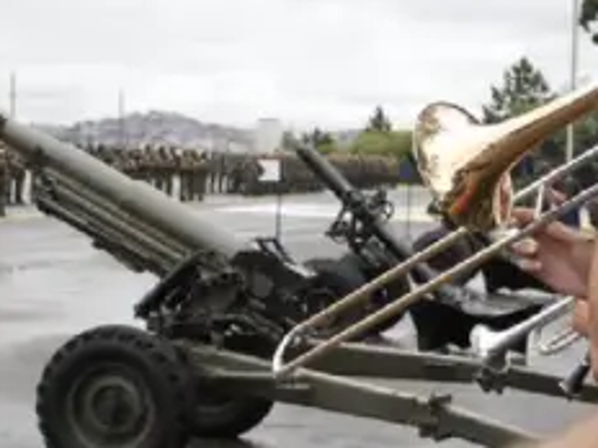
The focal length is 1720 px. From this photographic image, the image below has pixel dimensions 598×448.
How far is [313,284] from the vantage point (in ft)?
28.6

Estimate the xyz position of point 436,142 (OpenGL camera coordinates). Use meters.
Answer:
(0.37, 0.22, -4.58)

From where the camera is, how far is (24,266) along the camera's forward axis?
22753mm

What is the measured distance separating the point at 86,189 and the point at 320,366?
1.93m

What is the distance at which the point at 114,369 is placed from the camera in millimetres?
7800

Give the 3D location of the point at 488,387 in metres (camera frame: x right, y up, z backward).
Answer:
(0.76, -0.66, -6.86)

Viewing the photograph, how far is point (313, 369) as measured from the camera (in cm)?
785

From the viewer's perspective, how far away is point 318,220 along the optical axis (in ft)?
126

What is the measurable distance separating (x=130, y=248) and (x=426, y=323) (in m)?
1.88

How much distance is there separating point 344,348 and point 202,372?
2.17ft

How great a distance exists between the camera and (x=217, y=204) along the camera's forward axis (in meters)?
49.8

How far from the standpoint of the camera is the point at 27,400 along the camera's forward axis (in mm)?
10860

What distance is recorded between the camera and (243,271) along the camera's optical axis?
8.48 meters

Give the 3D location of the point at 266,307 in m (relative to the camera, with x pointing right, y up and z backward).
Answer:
(-0.16, -0.41, -8.45)

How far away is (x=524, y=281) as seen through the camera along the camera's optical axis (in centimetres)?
1099
